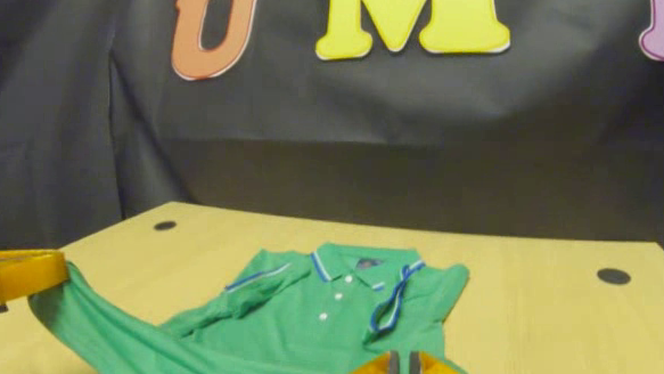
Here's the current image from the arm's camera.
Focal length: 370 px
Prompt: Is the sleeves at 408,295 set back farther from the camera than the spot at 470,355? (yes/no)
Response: Yes

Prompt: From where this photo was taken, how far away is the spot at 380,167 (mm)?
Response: Maybe 643 mm.

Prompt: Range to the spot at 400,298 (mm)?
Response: 412 mm or so.

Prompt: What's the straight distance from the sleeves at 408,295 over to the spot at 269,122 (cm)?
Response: 47.6 cm or so.

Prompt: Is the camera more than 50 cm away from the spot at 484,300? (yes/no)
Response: No

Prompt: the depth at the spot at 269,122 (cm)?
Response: 72.1 cm, roughly.

